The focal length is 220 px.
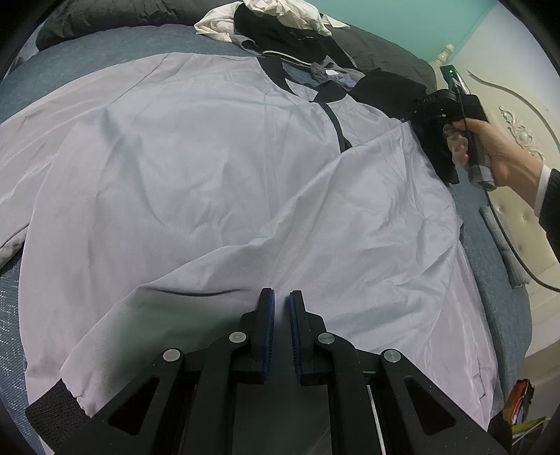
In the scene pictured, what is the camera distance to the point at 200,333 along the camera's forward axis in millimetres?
87

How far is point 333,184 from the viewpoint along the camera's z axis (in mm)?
151

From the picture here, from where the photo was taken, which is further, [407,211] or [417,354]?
[407,211]

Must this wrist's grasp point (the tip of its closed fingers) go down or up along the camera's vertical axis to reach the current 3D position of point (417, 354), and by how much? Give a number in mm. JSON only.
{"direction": "down", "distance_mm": 52}

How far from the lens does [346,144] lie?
181 mm

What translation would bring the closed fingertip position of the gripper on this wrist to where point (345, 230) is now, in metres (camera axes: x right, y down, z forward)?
(0.043, -0.039, 0.010)

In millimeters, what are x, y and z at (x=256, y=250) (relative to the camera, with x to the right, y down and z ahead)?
(-13, 7, 107)

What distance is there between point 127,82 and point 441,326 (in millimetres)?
371

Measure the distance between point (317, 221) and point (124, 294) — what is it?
0.116 meters

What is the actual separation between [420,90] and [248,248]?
0.528 m

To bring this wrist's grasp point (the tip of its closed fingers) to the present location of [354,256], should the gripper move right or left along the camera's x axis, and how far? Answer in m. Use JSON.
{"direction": "right", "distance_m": 0.047}

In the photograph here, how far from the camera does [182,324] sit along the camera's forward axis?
0.084 meters

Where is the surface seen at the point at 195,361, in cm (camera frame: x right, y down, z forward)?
(-3.2, 4.5, 6.5)

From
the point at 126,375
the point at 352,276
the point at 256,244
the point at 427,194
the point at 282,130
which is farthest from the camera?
the point at 427,194

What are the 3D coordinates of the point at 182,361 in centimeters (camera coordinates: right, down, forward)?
(-3.5, 4.4, 6.1)

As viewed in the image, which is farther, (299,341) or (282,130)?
(282,130)

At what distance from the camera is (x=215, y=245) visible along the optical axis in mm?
100

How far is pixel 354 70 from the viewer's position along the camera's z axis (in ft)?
1.845

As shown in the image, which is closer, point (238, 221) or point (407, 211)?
point (238, 221)

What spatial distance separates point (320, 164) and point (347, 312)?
10.6cm

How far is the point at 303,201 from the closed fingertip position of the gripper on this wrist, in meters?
0.059

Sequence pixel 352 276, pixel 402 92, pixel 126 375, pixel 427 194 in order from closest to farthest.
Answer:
pixel 126 375
pixel 352 276
pixel 427 194
pixel 402 92

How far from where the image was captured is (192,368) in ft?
0.202

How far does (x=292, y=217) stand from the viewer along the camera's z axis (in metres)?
0.125

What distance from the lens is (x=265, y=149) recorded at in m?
0.141

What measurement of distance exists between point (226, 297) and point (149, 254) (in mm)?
41

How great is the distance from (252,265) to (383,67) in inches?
37.43
